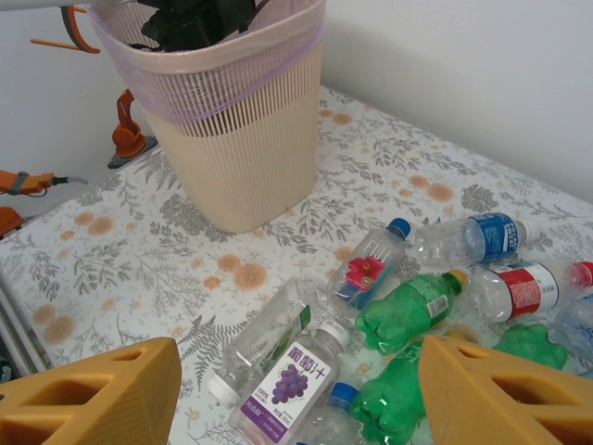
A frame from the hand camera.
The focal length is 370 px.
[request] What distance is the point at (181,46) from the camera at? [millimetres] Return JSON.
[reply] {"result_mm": 406}
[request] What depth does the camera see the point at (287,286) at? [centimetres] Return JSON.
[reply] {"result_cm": 44.5}
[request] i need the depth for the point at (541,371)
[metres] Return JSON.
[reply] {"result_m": 0.071}
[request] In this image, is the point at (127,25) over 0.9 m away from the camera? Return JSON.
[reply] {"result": false}
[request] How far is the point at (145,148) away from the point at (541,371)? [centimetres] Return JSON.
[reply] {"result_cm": 84.4}
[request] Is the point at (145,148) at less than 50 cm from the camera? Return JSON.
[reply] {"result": false}
